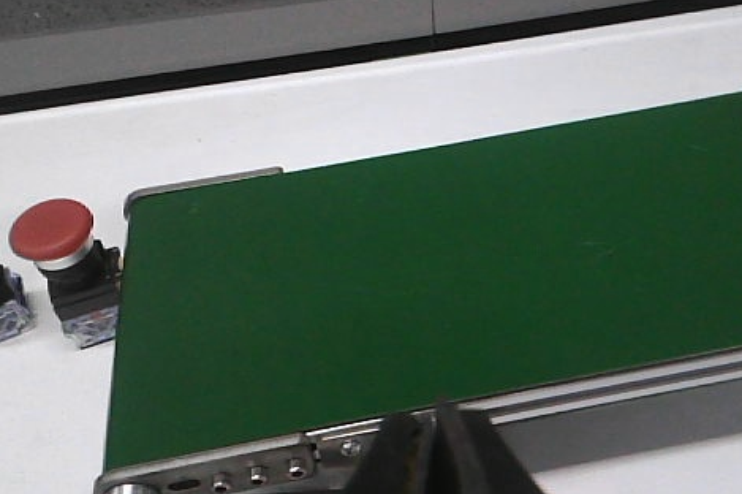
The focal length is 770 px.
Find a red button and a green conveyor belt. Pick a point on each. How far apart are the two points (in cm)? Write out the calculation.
Red button: pixel (51, 231), depth ~ 36.7 cm
Green conveyor belt: pixel (374, 287), depth ~ 33.9 cm
Difference across the image ~ 15.5 cm
Depth difference = 36.7 - 33.9 = 2.8 cm
Total distance = sqrt(difference across the image**2 + depth difference**2) = sqrt(15.5**2 + 2.8**2) = 15.8 cm
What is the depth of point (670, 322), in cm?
31.5
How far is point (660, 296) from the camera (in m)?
0.324
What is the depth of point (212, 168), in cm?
49.9
